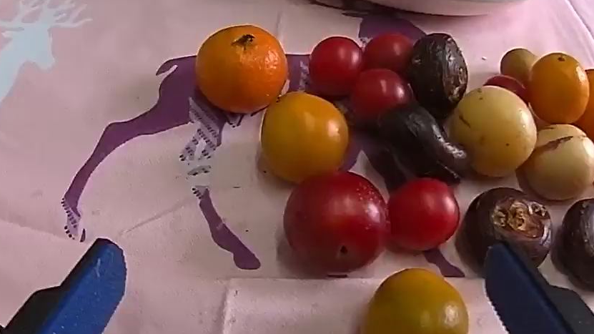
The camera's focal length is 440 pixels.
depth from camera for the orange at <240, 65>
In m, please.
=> Around 0.199 m
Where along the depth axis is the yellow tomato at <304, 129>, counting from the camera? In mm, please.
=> Around 177 mm
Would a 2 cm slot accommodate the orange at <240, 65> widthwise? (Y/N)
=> N
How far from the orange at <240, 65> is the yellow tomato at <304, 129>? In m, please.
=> Around 0.047 m
